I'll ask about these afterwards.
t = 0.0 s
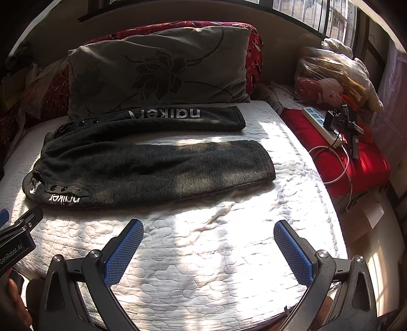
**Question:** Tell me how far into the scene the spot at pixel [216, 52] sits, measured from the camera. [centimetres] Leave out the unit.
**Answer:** 35.0

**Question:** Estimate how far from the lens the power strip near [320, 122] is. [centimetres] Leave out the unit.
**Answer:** 45.6

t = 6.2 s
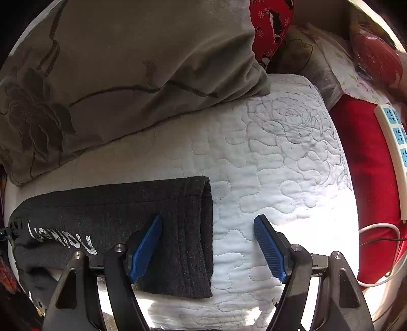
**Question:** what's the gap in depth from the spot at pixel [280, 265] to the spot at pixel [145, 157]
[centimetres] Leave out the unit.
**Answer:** 9.5

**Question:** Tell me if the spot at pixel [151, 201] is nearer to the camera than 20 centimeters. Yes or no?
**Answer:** yes

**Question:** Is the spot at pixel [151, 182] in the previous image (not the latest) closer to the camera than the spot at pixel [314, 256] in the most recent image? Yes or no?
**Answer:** no

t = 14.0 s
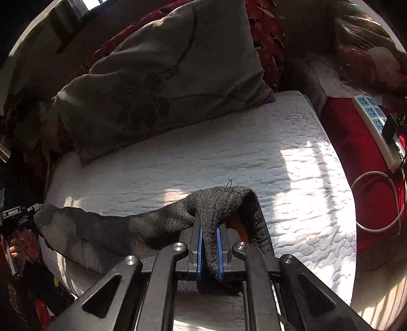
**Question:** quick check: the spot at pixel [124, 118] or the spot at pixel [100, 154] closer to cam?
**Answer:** spot at pixel [124, 118]

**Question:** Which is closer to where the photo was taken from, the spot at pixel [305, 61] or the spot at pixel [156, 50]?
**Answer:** spot at pixel [156, 50]

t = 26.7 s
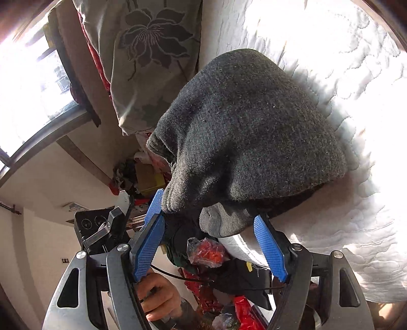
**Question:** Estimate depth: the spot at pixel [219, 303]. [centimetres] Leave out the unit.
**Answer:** 79.4

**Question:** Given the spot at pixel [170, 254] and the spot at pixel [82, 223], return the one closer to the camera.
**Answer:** spot at pixel [82, 223]

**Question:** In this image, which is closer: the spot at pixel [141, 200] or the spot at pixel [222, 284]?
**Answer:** spot at pixel [222, 284]

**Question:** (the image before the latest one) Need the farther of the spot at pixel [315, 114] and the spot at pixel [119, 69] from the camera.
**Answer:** spot at pixel [315, 114]

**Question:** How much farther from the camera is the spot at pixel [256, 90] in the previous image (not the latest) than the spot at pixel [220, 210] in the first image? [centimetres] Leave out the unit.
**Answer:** 6.0

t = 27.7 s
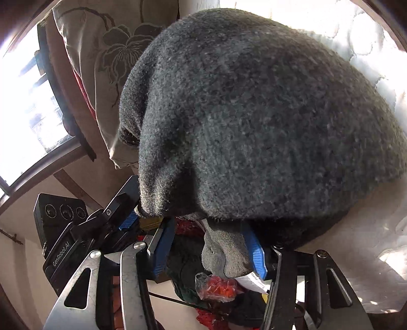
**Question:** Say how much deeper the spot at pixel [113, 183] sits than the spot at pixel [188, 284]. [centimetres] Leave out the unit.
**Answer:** 24.3

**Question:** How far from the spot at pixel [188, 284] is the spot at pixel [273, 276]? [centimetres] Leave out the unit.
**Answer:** 88.2

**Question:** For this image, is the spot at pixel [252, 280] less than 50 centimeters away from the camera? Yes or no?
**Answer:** yes

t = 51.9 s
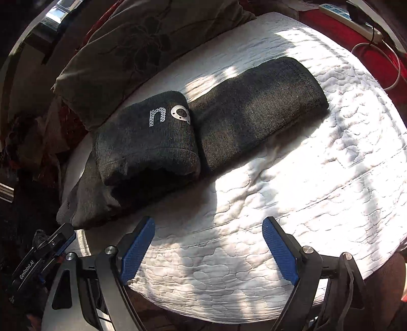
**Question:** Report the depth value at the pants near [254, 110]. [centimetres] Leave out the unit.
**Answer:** 14.5

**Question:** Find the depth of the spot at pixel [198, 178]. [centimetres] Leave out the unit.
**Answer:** 17.5

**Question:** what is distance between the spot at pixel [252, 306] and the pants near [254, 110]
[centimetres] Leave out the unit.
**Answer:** 21.5

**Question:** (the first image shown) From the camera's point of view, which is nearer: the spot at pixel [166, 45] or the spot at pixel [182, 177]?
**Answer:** spot at pixel [182, 177]

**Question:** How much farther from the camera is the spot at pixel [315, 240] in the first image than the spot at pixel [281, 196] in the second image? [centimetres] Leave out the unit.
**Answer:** 7.8

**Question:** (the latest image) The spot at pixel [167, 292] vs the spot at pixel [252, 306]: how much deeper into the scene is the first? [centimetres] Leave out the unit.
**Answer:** 4.7

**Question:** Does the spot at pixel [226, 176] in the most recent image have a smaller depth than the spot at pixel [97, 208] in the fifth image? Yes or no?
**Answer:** yes

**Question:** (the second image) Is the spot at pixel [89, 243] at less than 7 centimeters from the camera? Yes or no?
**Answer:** no

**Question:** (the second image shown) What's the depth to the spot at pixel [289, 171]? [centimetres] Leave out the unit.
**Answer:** 13.4

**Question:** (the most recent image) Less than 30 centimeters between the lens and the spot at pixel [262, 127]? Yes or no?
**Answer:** yes

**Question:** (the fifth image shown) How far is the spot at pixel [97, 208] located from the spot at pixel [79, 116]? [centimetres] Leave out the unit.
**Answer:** 84.2

